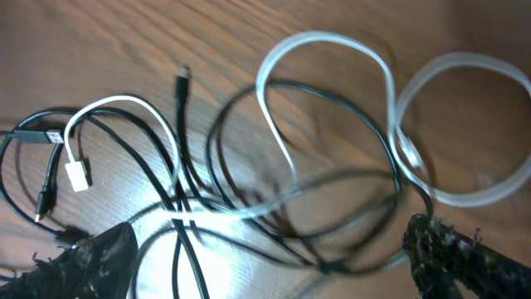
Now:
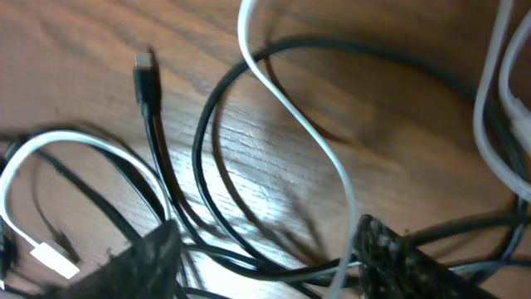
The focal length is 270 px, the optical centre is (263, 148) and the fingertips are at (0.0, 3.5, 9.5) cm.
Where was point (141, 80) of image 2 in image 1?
[179, 86]
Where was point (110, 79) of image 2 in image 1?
[160, 84]
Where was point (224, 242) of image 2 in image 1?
[214, 199]
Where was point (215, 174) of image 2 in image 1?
[215, 154]
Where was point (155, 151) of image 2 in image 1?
[179, 132]
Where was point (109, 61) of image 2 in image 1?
[161, 73]
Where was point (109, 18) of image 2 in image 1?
[167, 48]
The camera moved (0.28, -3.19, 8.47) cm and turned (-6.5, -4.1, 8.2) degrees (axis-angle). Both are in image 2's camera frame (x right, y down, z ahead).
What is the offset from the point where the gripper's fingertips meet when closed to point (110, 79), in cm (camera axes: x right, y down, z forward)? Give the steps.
Same point in image 1: (160, 84)
Lens distortion: small
With the camera's turn undone = (160, 84) rotated by (6.5, 4.1, -8.2) degrees = (169, 67)
Disparity in x = 169 − 110 = 59 px
Pixels from centre = 169 − 263 = -94 px
Depth = (focal length × move right − pixels from centre × move ahead) / disparity = (270 × 0.28 − (-94) × 8.47) / 59 = (75.6 − (-796.18)) / 59 = 871.78 / 59 = 14.8 cm
Right of the camera = (x − centre x) × depth / focal length = (110 − 263) × 14.8 / 270 = -8.4 cm
Down from the camera = (y − centre y) × depth / focal length = (79 − 148) × 14.8 / 270 = -3.8 cm
Offset = (right, down, depth) − fingertips = (-8.4, -3.8, 14.8) − (0.0, 3.5, 9.5) = (-8.4, -7.3, 5.3) cm
Would the fingertips close on that exact spot? no
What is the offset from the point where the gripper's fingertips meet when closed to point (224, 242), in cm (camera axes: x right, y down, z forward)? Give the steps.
Same point in image 1: (214, 199)
Lens distortion: small
With the camera's turn undone = (214, 199) rotated by (6.5, 4.1, -8.2) degrees = (240, 172)
Disparity in y = 172 − 242 = -70 px
Pixels from centre = 172 − 148 = 24 px
Depth = (focal length × move down − pixels from centre × move ahead) / disparity = (270 × (-3.19) − 24 × 8.47) / (-70) = (-861.3 − 203.28) / (-70) = -1064.58 / (-70) = 15.2 cm
Right of the camera = (x − centre x) × depth / focal length = (224 − 263) × 15.2 / 270 = -2.2 cm
Down from the camera = (y − centre y) × depth / focal length = (242 − 148) × 15.2 / 270 = 5.3 cm
Offset = (right, down, depth) − fingertips = (-2.2, 5.3, 15.2) − (0.0, 3.5, 9.5) = (-2.2, 1.8, 5.7) cm
Would the fingertips close on that exact spot? no
